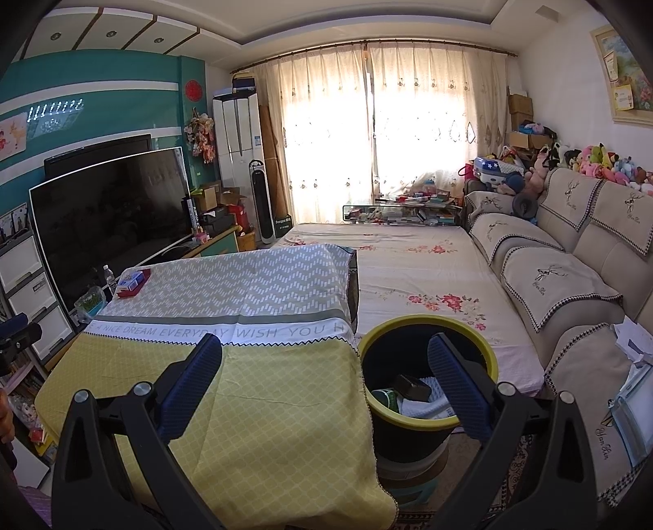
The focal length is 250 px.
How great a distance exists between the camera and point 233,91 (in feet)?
6.92

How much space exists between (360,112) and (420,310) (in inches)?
89.86

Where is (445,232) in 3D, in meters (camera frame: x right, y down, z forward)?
(1.148, -0.331, 2.168)

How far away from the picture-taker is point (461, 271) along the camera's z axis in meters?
1.49

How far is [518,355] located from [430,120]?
2.47m

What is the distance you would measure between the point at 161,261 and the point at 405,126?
8.878ft

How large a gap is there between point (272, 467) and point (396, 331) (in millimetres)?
322

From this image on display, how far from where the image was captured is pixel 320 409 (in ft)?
0.80

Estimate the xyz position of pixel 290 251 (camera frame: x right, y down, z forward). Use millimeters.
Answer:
(-81, -38, 603)

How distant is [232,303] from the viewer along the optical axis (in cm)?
45.3

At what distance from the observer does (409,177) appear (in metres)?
2.60

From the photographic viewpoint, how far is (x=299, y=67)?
7.422ft

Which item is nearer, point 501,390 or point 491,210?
point 501,390

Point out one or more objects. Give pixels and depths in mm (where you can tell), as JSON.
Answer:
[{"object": "dark block", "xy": [412, 387], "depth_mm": 374}, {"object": "sofa", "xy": [571, 285]}, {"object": "bin", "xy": [429, 424], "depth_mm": 243}]

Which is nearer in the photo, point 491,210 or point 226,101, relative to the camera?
point 491,210

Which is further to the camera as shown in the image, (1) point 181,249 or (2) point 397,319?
(1) point 181,249

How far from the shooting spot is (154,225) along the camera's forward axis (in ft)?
5.59

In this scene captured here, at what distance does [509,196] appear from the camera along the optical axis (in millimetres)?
1663
